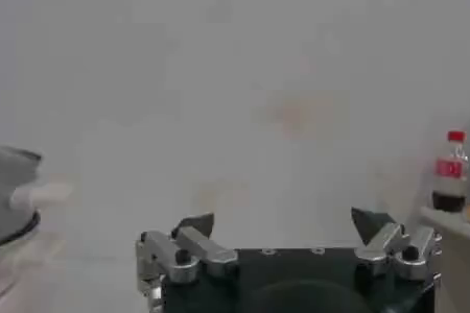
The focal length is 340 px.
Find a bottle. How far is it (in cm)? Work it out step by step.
Pixel: (452, 161)
Endpoints: (436, 169), (467, 172)
Size in the image = sqrt((467 - 436)^2 + (172 - 169)^2) = 31 px
Actual size ≈ 6.2 cm
Distance from the camera = focal length * actual size / size in the image = 340 * 6.2 / 31 = 68.0 cm
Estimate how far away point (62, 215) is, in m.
0.66
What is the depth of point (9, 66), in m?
0.60
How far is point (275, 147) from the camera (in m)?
0.73
